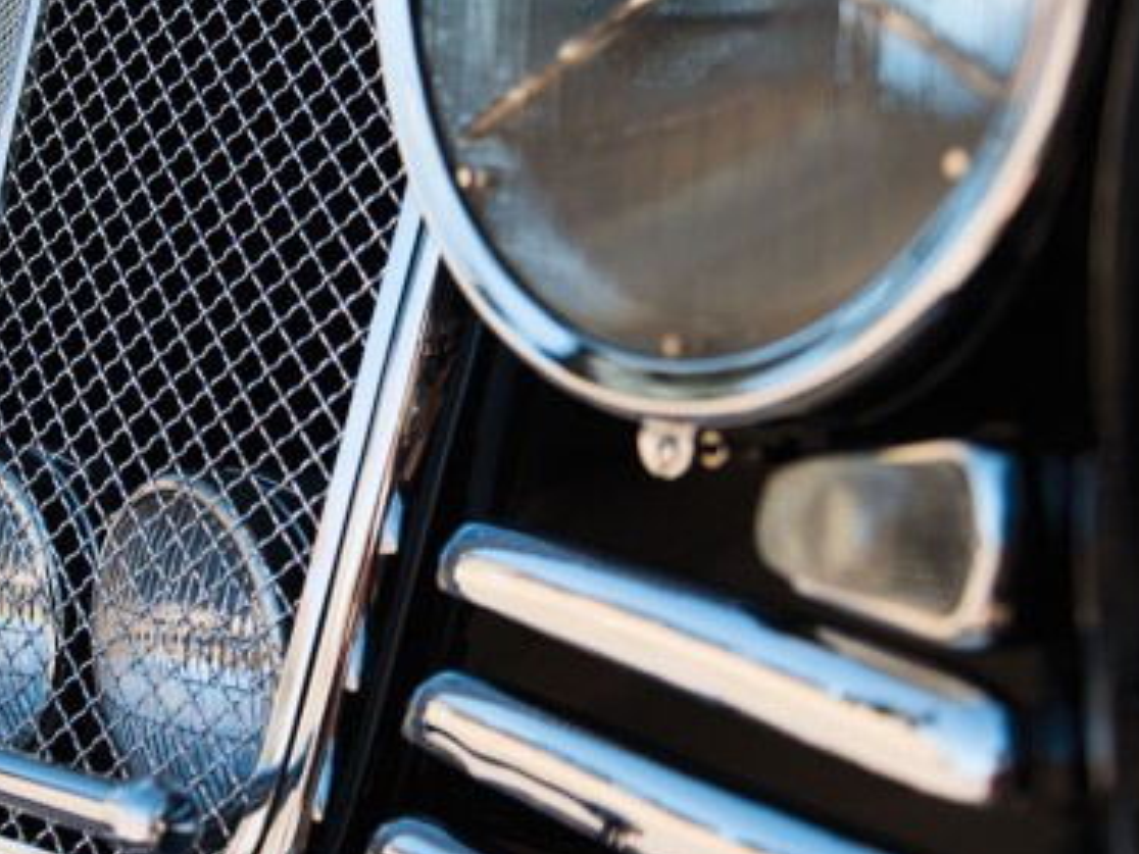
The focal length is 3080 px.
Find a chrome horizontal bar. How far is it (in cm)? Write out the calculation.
Position in the image: (742, 665)
Edges: (448, 549), (1011, 769)
Size in the image = sqrt((1011 - 448)**2 + (769 - 549)**2) = 604 px
True size ~ 17.1 cm
Distance from the camera = focal length * true size / size in the image = 3080 * 17.1 / 604 = 87.2 cm
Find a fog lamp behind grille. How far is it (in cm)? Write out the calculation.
Position in the image: (185, 641)
Edges: (172, 479), (197, 800)
Size in the image = sqrt((197 - 172)**2 + (800 - 479)**2) = 322 px
True size ~ 11.4 cm
Distance from the camera = focal length * true size / size in the image = 3080 * 11.4 / 322 = 109.0 cm
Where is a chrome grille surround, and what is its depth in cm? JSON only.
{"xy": [179, 185], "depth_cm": 115.0}
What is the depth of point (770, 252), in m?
0.876
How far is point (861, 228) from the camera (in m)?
0.859
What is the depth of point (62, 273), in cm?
117.6
